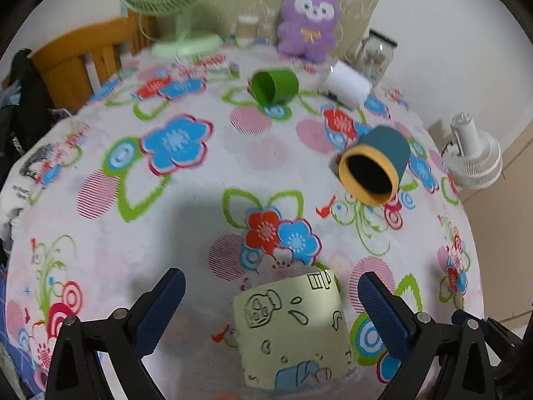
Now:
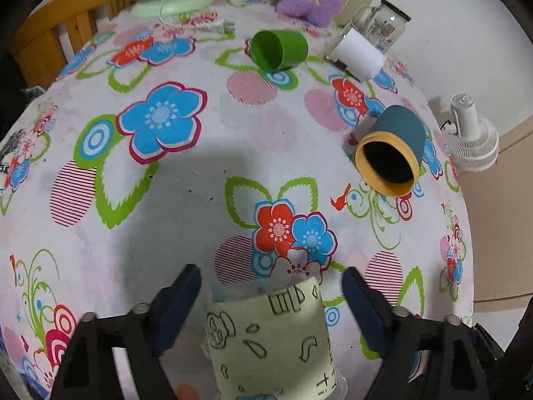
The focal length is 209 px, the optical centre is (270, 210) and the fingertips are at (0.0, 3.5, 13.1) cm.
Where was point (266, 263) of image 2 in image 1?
[254, 258]
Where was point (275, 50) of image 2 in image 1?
[270, 88]
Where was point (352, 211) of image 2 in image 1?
[337, 219]
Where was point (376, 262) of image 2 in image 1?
[363, 266]
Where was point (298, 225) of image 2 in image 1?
[284, 228]
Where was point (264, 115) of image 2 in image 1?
[259, 142]
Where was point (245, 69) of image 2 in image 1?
[246, 104]
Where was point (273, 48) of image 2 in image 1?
[269, 86]
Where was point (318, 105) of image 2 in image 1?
[309, 132]
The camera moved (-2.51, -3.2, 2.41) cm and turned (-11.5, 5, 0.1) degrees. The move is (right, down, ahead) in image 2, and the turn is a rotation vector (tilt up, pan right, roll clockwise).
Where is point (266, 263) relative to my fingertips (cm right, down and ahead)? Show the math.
In image 1: (254, 258)
Lens distortion: small
Without the rotation = (254, 258) rotated by (11.5, -5, -0.1) degrees = (236, 216)
Shift in y = 216 − 263 = -47 px
Pixels from centre = 216 − 210 = 6 px
Depth = (focal length × move down − pixels from centre × move ahead) / shift = (209 × (-3.2) − 6 × 2.41) / (-47) = (-668.8 − 14.46) / (-47) = -683.26 / (-47) = 14.5 cm
Right of the camera = (x − centre x) × depth / focal length = (266 − 270) × 14.5 / 209 = -0.3 cm
Down from the camera = (y − centre y) × depth / focal length = (263 − 210) × 14.5 / 209 = 3.7 cm
From the fingertips = (right, down, depth) − fingertips = (-0.3, 3.7, 14.5) − (0.0, 3.5, 13.1) = (-0.3, 0.2, 1.4) cm
Would closing now pinch that exact spot? maybe
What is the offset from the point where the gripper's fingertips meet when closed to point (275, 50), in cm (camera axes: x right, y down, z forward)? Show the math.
In image 1: (270, 88)
Lens distortion: too large to triangulate
Estimated depth ≈ 19.5 cm
Right of the camera ≈ 0.7 cm
Down from the camera ≈ -19.1 cm
From the fingertips = (right, down, depth) − fingertips = (0.7, -19.1, 19.5) − (0.0, 3.5, 13.1) = (0.7, -22.6, 6.4) cm
Would closing now pinch that exact spot? no
